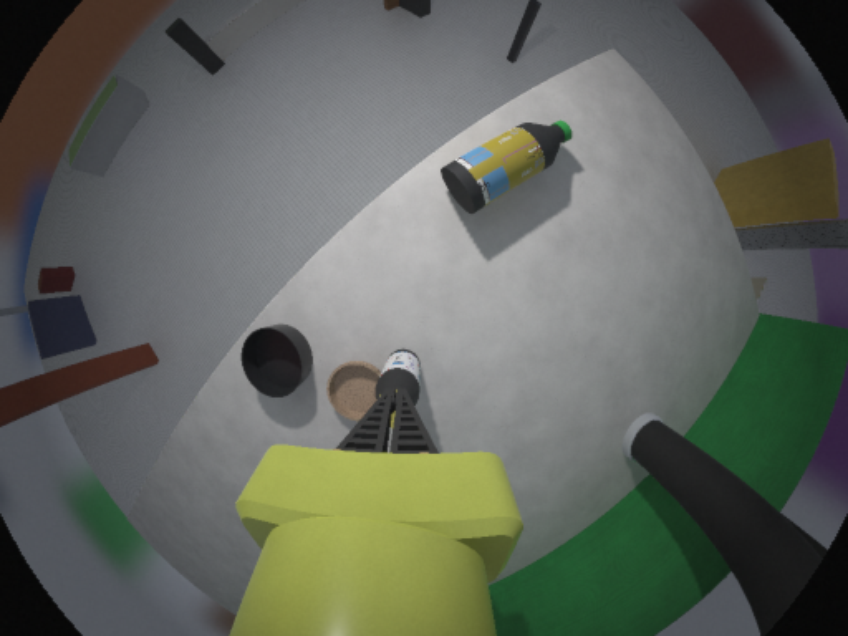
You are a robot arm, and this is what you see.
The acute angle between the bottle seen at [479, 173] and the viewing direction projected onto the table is 56 degrees.
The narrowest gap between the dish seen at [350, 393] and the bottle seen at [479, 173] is 0.218 metres.
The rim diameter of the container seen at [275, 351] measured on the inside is 0.089 metres.
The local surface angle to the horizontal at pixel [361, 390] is 0 degrees.
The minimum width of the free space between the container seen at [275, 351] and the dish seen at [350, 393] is 0.029 metres.
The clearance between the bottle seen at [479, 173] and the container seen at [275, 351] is 0.259 metres.
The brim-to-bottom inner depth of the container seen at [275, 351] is 0.035 metres.
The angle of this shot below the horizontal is 83 degrees.
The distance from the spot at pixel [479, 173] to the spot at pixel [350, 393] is 0.311 metres.
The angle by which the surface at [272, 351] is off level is 0 degrees.
